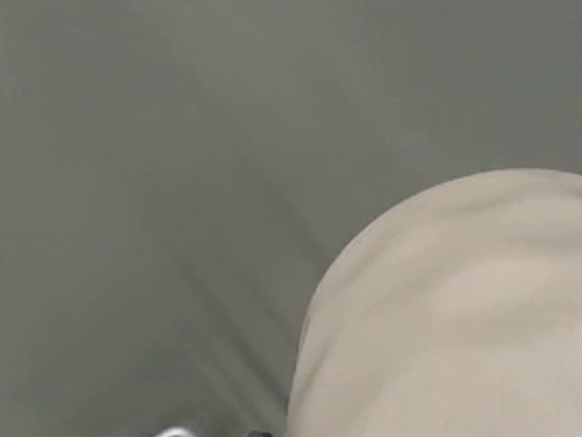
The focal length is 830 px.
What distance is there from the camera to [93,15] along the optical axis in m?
0.403

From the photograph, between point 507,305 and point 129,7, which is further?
point 129,7

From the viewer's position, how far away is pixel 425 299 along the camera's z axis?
0.368ft

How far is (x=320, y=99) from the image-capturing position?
0.381 metres

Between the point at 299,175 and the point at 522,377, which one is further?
the point at 299,175

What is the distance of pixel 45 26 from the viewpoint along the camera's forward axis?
408 mm

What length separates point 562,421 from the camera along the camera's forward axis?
8.0 centimetres

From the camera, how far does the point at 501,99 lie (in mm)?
364

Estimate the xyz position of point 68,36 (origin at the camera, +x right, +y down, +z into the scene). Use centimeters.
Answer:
(-10.4, -8.4, 40.6)

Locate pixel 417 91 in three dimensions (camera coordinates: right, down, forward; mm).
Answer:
(56, -55, 372)

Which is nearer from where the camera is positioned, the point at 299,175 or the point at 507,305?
the point at 507,305

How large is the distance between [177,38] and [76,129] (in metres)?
0.064

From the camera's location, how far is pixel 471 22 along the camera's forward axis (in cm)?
36.7

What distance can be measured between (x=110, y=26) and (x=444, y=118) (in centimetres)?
16.0

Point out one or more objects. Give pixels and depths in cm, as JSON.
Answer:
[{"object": "cream cup", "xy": [543, 375], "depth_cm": 8.8}]

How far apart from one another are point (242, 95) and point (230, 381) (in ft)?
0.435

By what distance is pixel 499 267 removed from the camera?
112mm

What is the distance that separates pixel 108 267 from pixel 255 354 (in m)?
0.083
